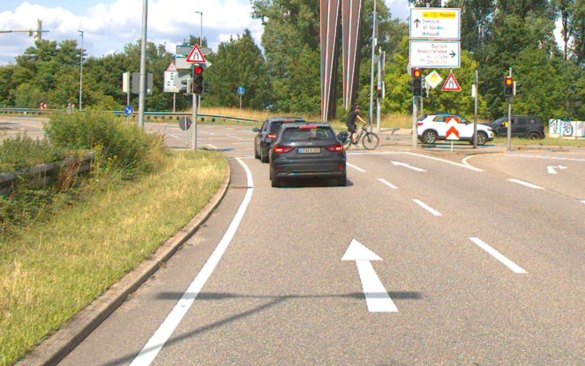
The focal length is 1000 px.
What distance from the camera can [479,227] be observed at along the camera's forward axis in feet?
46.0

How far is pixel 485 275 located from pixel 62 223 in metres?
5.36

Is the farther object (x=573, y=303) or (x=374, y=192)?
(x=374, y=192)

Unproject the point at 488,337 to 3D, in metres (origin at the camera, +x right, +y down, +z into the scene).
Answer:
(1.40, 1.05, 7.09)

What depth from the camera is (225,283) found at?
9.52 m

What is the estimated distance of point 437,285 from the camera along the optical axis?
9248 millimetres

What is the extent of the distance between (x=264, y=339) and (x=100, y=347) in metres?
1.10

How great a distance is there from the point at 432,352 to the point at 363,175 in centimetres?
1945

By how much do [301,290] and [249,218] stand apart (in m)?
6.55

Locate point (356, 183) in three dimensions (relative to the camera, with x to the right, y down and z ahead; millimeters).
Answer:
(1459, 27, 22870)

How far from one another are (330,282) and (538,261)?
8.48 feet

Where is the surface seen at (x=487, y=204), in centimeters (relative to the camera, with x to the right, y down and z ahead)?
(346, 38, 1761)

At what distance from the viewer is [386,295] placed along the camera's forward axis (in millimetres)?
8809

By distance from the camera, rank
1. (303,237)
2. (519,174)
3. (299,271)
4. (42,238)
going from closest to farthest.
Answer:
1. (299,271)
2. (42,238)
3. (303,237)
4. (519,174)

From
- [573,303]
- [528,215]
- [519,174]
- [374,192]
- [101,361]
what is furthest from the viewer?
[519,174]

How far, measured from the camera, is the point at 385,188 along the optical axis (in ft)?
69.6

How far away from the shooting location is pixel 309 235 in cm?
1344

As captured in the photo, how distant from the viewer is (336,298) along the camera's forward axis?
28.3 ft

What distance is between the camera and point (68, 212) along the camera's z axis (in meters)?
13.7

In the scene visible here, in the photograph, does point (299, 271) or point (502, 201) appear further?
point (502, 201)

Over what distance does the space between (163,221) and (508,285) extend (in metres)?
5.58

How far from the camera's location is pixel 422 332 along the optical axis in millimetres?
7143

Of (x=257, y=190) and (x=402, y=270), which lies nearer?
(x=402, y=270)
